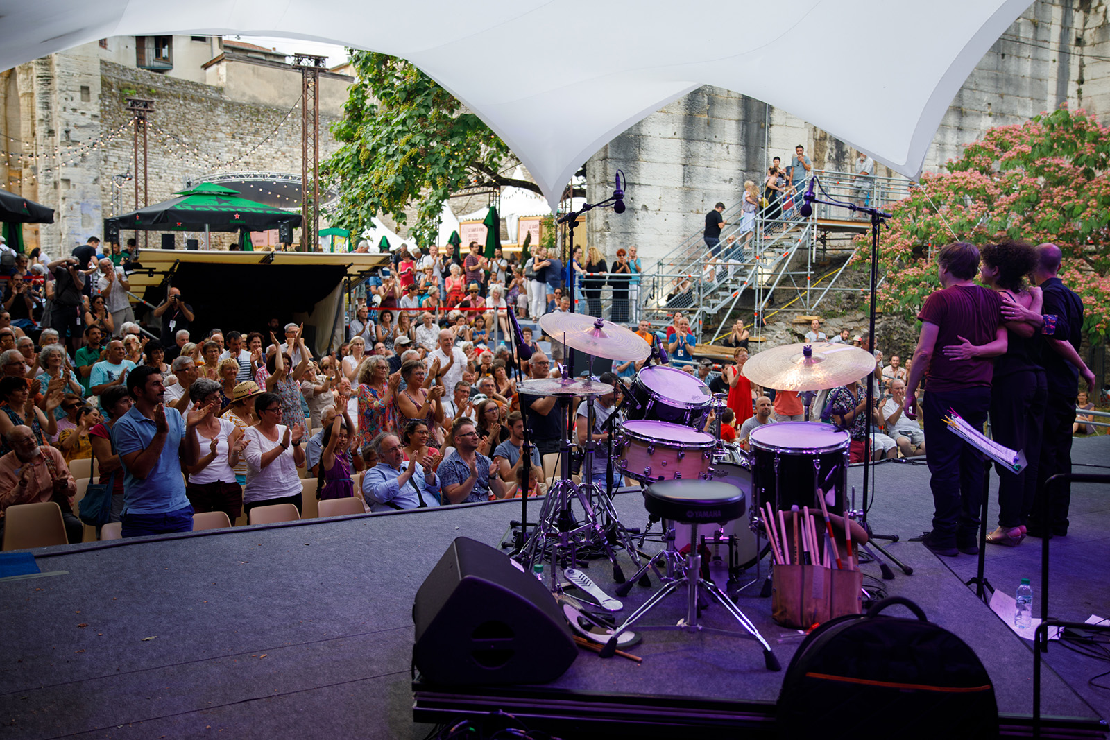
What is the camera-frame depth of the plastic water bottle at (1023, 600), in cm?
381.2
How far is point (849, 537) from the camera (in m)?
3.660
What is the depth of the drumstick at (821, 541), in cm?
370.9
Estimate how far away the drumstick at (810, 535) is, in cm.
370.9
